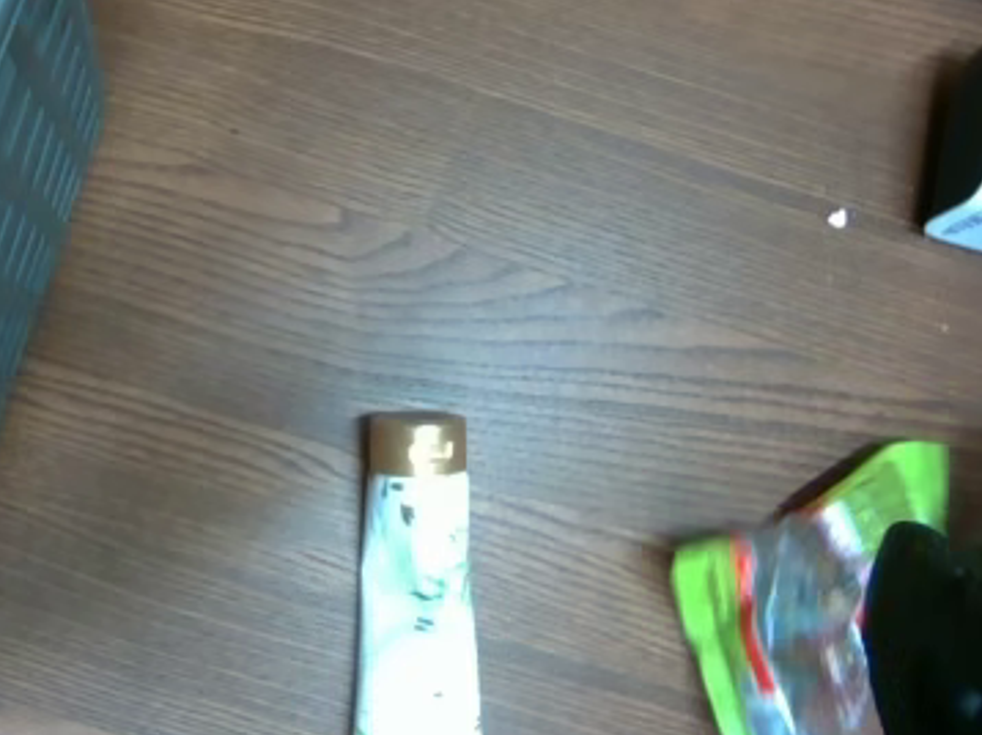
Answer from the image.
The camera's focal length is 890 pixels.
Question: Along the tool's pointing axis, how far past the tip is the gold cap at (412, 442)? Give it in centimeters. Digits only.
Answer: 27.6

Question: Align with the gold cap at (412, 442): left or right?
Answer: right

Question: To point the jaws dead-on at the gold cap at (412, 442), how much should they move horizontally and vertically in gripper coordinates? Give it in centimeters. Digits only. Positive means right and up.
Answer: 1.4, -19.7

